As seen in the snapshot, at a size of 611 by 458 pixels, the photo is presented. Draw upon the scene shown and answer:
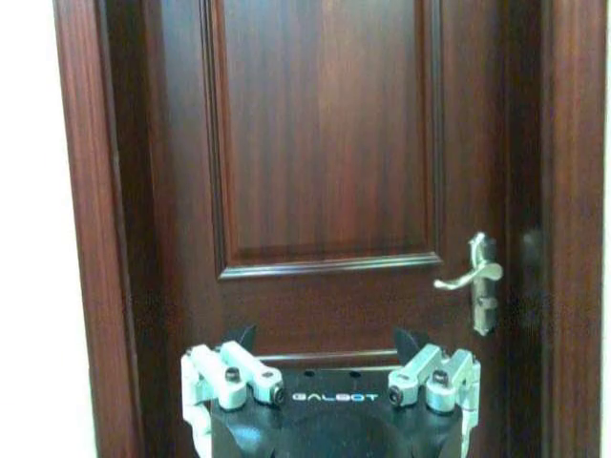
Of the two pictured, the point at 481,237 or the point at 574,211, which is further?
the point at 481,237

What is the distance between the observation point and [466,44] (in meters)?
0.568

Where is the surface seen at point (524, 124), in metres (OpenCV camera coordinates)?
(0.355, -0.133, 0.516)

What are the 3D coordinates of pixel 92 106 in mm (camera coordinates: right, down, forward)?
(-356, -152, 500)

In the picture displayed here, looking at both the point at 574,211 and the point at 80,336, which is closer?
the point at 574,211

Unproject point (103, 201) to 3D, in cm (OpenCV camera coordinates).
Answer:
(-34.1, -3.6, 50.6)

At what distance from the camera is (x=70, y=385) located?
52.8cm

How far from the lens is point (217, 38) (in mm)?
592

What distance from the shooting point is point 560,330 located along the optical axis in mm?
472

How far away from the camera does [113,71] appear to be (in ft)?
1.684

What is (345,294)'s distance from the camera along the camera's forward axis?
0.599 meters

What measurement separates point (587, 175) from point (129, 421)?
0.779 meters

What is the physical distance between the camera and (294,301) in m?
0.605

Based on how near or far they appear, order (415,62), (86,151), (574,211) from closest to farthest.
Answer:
(574,211), (86,151), (415,62)

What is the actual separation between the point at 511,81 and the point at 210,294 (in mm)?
624

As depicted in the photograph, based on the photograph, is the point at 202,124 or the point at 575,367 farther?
the point at 202,124

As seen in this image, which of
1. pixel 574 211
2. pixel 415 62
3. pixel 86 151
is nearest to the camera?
pixel 574 211

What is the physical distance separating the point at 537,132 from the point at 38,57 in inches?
32.52

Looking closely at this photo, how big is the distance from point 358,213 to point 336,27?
10.42 inches

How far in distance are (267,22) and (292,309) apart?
1.359 ft

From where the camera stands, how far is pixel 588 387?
467mm

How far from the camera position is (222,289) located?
0.611 metres

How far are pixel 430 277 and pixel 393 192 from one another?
139 mm
